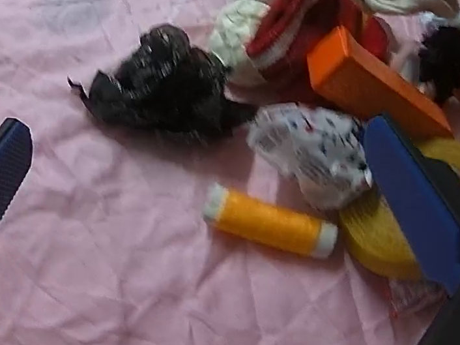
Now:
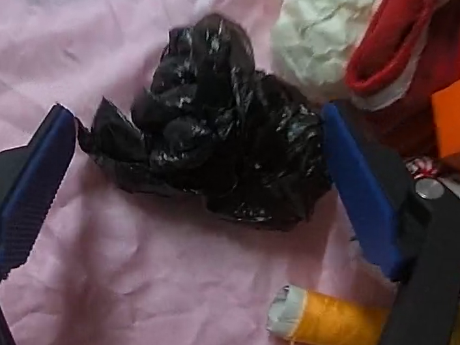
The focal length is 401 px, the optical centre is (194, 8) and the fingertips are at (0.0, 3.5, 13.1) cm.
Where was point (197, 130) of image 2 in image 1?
[150, 72]
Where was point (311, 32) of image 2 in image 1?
[230, 34]
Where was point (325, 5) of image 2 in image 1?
[238, 18]
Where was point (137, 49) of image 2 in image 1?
[121, 54]
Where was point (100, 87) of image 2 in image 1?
[96, 69]
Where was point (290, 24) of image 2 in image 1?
[218, 34]
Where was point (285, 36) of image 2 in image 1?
[215, 42]
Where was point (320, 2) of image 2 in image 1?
[235, 17]
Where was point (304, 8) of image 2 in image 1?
[226, 22]
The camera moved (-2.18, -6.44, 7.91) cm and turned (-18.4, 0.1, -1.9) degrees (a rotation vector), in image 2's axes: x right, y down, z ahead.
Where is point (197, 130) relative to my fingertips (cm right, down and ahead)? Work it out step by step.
In image 1: (150, 72)
Lens distortion: small
Corrected for the turn = (150, 72) rotated by (18.4, -0.1, 1.9) degrees = (149, -59)
Disparity in y = -59 - 130 = -189 px
Pixels from centre = -59 - 8 = -67 px
Depth = (focal length * move down - pixels from centre * move ahead) / disparity = (401 * (-6.44) - (-67) * 7.91) / (-189) = (-2582.44 - (-529.97)) / (-189) = -2052.47 / (-189) = 10.9 cm
Right of the camera = (x - centre x) * depth / focal length = (197 - 194) * 10.9 / 401 = 0.1 cm
Down from the camera = (y - centre y) * depth / focal length = (130 - 8) * 10.9 / 401 = 3.3 cm
From the fingertips = (right, down, depth) - fingertips = (0.1, 3.3, 10.9) - (0.0, 3.5, 13.1) = (0.1, -0.2, -2.2) cm
Would closing now pinch that exact spot? yes
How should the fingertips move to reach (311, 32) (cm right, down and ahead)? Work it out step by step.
In image 1: (230, 34)
Lens distortion: small
Corrected for the turn = (230, 34) rotated by (18.4, -0.1, 1.9) degrees = (232, -96)
Disparity in y = -96 - 32 = -128 px
Pixels from centre = -96 - 8 = -104 px
Depth = (focal length * move down - pixels from centre * move ahead) / disparity = (401 * (-6.44) - (-104) * 7.91) / (-128) = (-2582.44 - (-822.64)) / (-128) = -1759.8 / (-128) = 13.7 cm
Right of the camera = (x - centre x) * depth / focal length = (311 - 194) * 13.7 / 401 = 4.0 cm
Down from the camera = (y - centre y) * depth / focal length = (32 - 8) * 13.7 / 401 = 0.8 cm
From the fingertips = (right, down, depth) - fingertips = (4.0, 0.8, 13.7) - (0.0, 3.5, 13.1) = (4.0, -2.7, 0.6) cm
Would closing now pinch that exact spot? no
